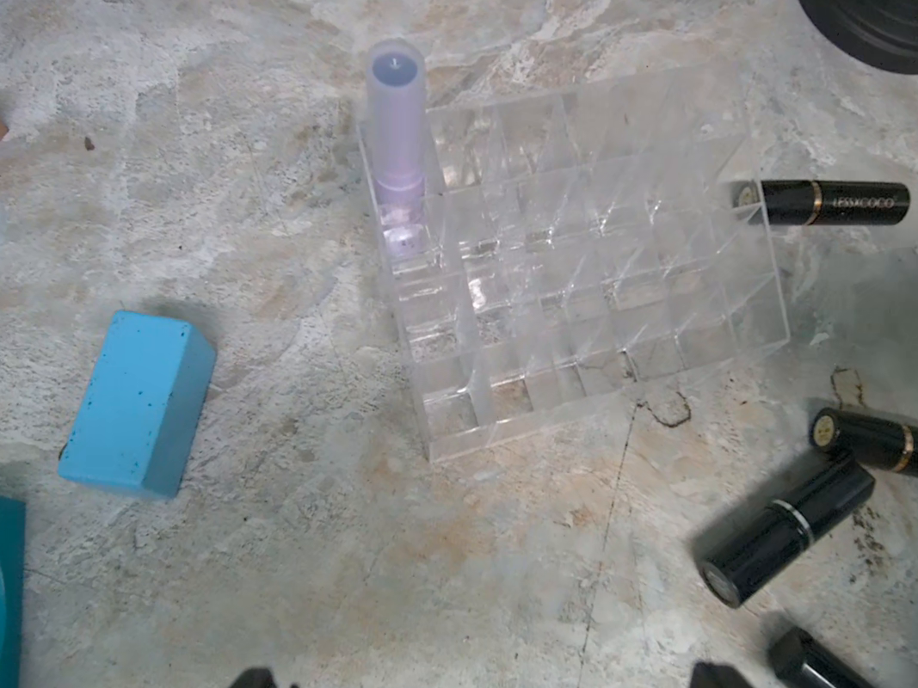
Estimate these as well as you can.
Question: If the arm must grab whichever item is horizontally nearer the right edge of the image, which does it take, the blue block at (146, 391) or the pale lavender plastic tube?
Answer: The pale lavender plastic tube.

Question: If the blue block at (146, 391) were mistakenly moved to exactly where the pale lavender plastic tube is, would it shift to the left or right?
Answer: Right.

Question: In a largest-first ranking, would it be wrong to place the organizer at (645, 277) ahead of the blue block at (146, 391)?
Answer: No.

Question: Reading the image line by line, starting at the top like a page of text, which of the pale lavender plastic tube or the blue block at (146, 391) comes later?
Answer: The blue block.

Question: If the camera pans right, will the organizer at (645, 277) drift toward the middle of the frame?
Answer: Yes.

